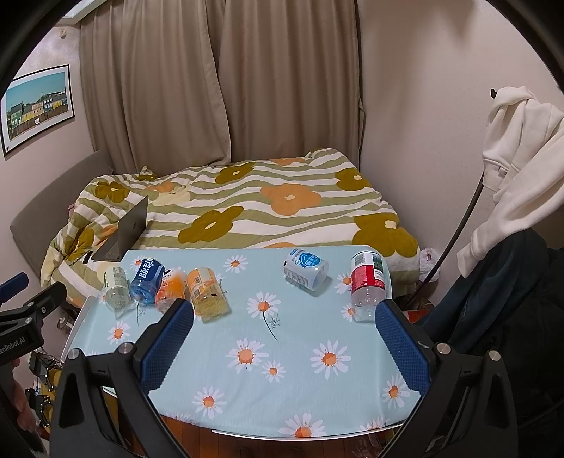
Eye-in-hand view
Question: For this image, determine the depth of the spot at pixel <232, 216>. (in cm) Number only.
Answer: 91.2

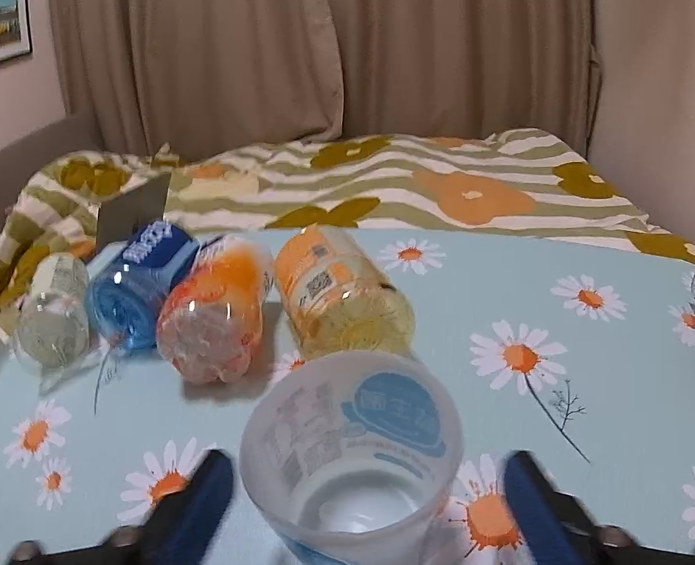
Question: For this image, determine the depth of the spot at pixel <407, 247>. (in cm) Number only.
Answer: 32.6

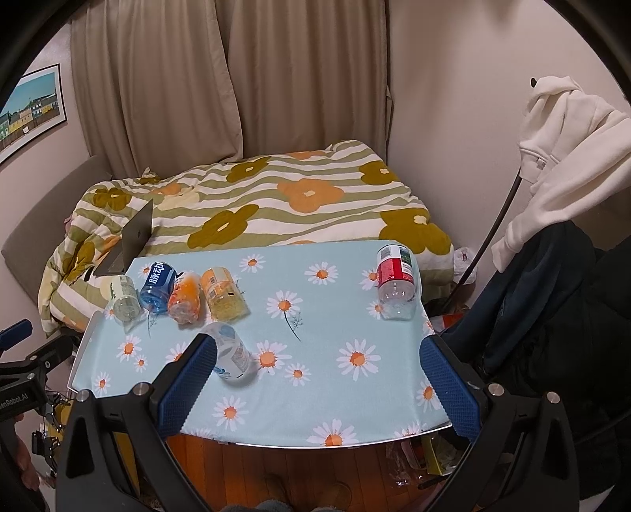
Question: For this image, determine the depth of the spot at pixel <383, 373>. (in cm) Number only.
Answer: 32.2

